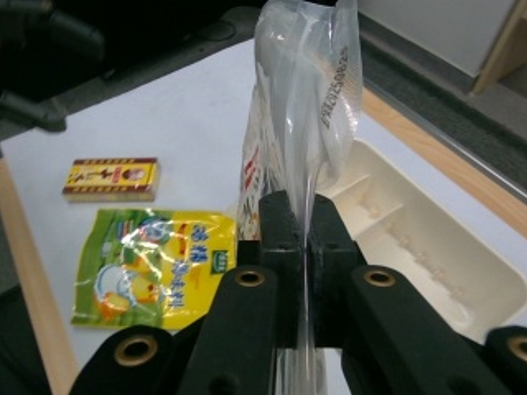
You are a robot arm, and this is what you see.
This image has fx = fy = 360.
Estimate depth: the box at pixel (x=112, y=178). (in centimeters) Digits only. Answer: 47.9
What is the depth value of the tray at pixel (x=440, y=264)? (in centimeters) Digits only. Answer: 38.3
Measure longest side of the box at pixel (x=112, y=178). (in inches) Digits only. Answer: 4.9
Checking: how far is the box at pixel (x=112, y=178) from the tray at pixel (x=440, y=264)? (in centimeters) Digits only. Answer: 41.5
